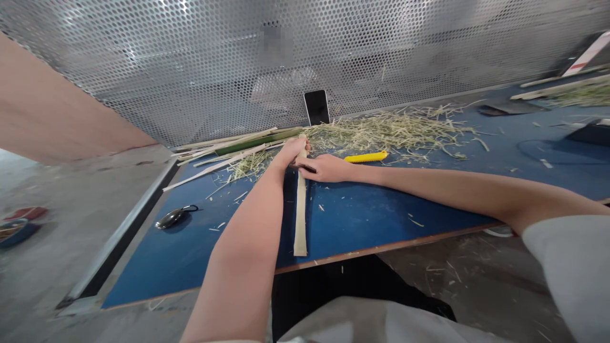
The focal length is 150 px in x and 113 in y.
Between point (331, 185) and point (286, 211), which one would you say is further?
point (331, 185)

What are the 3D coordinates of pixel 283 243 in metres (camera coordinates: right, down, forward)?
(-0.031, 0.171, 0.263)

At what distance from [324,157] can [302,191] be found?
0.373ft

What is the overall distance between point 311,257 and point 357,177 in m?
0.22

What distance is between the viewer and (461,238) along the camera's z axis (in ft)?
3.34

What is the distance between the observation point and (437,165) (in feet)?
1.20

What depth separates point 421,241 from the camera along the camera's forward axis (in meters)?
0.25

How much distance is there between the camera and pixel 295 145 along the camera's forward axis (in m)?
0.42

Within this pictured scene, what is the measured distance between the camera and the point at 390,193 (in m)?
0.32

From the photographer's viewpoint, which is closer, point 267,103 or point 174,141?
point 267,103

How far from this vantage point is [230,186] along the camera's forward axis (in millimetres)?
413

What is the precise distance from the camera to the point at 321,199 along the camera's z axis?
0.33m

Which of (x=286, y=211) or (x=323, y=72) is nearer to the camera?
(x=286, y=211)

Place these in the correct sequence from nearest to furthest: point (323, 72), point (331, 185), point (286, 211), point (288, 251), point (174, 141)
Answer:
point (288, 251) < point (286, 211) < point (331, 185) < point (323, 72) < point (174, 141)

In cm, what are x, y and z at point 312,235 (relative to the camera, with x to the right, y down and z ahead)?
(2.1, 15.9, 27.4)

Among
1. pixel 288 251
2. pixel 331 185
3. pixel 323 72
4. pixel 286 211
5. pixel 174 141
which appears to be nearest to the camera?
pixel 288 251

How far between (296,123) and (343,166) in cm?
39.2

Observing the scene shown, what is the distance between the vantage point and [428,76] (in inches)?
26.35

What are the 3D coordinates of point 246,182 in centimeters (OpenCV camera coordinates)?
(-15.6, 4.1, 41.8)

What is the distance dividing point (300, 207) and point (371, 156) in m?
0.27

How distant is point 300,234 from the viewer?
270 mm

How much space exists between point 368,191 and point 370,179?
4.2 cm

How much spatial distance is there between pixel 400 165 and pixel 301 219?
31.3cm
